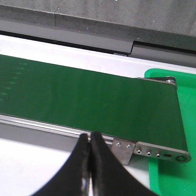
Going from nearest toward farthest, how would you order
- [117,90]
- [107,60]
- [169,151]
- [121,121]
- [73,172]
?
[73,172]
[169,151]
[121,121]
[117,90]
[107,60]

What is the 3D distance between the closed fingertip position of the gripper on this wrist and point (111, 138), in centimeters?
19.0

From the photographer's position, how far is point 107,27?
51.5cm

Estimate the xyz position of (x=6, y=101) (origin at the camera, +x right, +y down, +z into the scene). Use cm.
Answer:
(-14.9, 0.6, 32.4)

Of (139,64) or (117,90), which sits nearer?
(117,90)

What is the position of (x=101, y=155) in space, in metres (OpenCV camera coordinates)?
(0.001, 0.025, 0.087)

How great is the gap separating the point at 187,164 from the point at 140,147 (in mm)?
115

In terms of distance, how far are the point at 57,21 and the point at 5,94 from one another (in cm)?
27.8

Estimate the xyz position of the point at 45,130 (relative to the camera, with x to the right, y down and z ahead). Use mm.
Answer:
(-81, 51, 313)

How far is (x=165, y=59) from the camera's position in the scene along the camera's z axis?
1.880 feet

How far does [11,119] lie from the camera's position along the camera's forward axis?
308 millimetres

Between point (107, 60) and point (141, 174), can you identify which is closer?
point (141, 174)

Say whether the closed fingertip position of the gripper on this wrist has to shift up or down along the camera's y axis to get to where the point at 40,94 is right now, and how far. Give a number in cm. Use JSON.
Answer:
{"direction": "up", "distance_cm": 3.5}

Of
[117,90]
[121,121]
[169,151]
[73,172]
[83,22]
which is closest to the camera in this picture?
[73,172]

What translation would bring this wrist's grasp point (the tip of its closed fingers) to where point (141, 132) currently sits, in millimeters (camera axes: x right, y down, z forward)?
(68, 24, 196)

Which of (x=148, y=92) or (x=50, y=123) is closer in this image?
(x=50, y=123)

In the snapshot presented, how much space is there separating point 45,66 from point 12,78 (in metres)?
0.07

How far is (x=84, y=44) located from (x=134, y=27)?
0.15 meters

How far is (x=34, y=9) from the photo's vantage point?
0.52 m

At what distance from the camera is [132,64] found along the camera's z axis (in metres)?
0.55

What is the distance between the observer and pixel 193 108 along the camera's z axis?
457 millimetres

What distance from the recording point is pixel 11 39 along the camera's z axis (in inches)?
22.56

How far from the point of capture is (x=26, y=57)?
0.52 metres

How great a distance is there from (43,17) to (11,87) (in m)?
0.26

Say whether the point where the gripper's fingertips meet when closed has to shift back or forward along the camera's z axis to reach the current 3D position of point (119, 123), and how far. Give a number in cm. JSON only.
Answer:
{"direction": "forward", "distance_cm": 20.4}

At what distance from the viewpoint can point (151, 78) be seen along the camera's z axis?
0.42m

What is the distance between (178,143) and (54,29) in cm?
42.8
